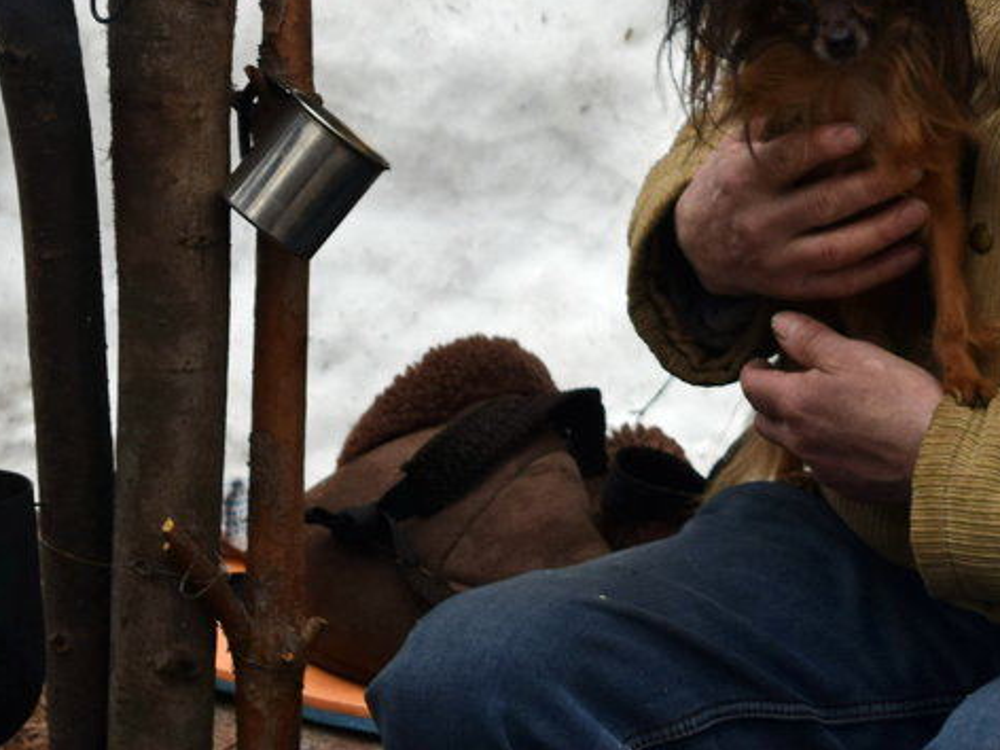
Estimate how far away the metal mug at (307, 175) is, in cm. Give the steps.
Endpoints: (236, 93), (362, 200)
Actual size ≈ 17.0 cm
Apparent size = √((362 - 236)² + (200 - 93)²) = 165 px
Focal length ≈ 2560 px
Distance = focal length · actual size / apparent size = 2560 · 17.0 / 165 = 263.8 cm
